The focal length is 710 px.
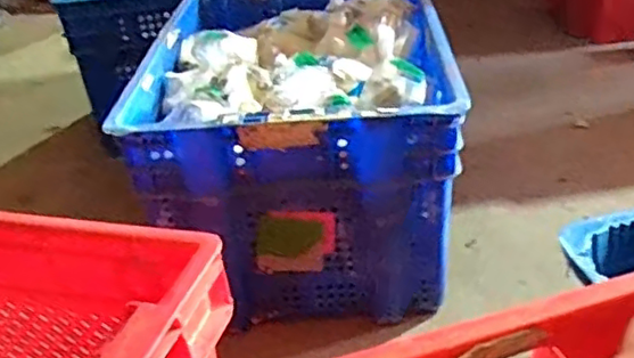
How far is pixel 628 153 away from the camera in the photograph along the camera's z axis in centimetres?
129.1

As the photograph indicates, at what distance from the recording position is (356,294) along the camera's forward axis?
909mm

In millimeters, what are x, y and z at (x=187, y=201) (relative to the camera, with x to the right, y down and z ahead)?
(-154, 27, 848)

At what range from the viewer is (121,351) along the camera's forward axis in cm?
44.0

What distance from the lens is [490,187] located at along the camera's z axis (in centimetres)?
120.0

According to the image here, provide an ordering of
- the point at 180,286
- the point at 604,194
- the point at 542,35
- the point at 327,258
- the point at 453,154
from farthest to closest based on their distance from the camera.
the point at 542,35, the point at 604,194, the point at 327,258, the point at 453,154, the point at 180,286

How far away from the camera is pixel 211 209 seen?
850 mm

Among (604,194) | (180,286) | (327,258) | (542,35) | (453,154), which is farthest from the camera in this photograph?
(542,35)

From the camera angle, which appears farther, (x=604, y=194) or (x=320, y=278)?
(x=604, y=194)

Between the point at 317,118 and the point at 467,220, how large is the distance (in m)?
0.446

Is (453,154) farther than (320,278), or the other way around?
(320,278)

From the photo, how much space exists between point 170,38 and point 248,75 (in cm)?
16.8

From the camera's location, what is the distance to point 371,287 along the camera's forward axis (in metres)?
0.904

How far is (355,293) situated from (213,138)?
0.281m

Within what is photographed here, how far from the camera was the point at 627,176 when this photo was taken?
1.218 m

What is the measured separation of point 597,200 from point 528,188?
12.6 cm

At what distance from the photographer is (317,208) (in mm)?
842

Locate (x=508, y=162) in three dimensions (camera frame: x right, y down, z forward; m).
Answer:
(0.354, -0.030, 1.293)

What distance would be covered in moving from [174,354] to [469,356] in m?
0.201

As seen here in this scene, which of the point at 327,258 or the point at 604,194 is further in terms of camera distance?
the point at 604,194

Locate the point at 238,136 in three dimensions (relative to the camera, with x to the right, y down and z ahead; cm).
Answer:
(-8.5, -4.6, 77.2)

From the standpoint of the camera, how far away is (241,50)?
42.11 inches

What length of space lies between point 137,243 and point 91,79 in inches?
32.34
